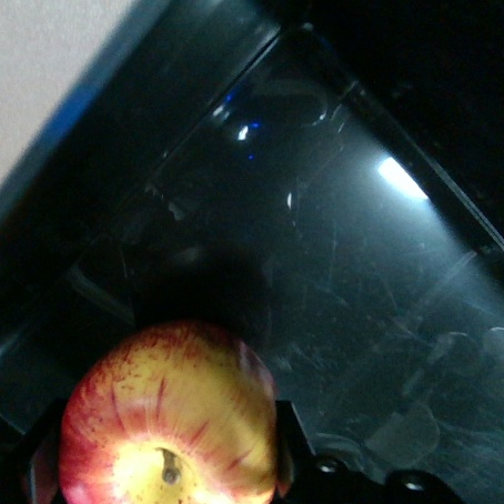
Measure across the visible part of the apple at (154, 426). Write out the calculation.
True size: about 6.6 cm
Opposite edges: (61, 426), (275, 426)
Size in the image = 275 - 61 = 214 px
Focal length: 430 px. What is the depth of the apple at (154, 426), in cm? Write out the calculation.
Depth = focal length * true size / size in the image = 430 * 6.6 / 214 = 13.3 cm
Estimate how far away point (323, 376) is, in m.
0.19
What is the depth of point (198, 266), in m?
0.17
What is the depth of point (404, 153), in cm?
14.9
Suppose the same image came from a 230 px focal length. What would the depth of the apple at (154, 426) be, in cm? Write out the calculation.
Depth = focal length * true size / size in the image = 230 * 6.6 / 214 = 7.1 cm
